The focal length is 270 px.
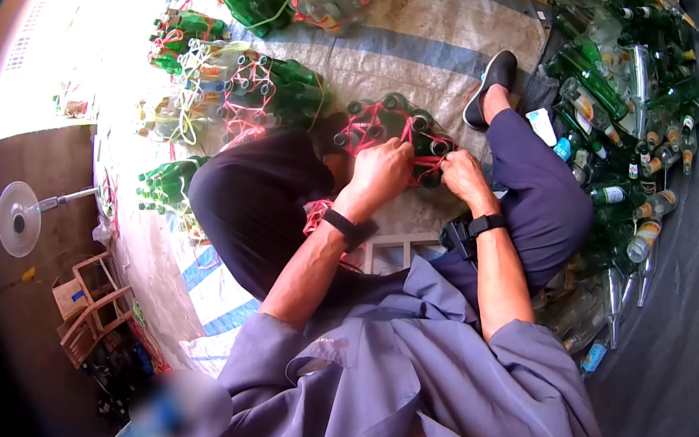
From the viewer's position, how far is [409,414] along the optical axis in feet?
0.58

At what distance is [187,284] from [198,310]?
0.15m

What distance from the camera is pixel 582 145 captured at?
0.52m

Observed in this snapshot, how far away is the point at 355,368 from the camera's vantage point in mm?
246

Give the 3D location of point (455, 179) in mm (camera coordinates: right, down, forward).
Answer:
(170, -63, 398)

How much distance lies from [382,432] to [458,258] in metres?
0.33

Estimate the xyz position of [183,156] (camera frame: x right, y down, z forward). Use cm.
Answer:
(-71.0, -24.7, 93.3)

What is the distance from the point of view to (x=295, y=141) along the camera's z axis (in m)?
0.57

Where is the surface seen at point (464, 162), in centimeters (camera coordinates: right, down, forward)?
(18.7, -9.1, 39.7)

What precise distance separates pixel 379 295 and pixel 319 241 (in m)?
0.13

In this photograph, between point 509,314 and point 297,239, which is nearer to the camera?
point 509,314

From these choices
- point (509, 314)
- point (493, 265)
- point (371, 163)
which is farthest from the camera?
point (371, 163)

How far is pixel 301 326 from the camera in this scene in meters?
0.36

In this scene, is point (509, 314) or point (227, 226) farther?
point (227, 226)

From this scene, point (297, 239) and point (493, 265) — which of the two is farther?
point (297, 239)

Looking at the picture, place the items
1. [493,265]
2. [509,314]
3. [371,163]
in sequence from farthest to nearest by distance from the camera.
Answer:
[371,163] → [493,265] → [509,314]

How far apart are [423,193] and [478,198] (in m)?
0.35

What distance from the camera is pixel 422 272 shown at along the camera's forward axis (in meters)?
0.39

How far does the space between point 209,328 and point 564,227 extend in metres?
1.49

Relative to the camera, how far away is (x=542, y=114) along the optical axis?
22.13 inches

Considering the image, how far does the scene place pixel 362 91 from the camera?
2.289 feet

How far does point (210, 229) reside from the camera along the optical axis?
355mm

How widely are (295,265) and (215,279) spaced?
89.5cm
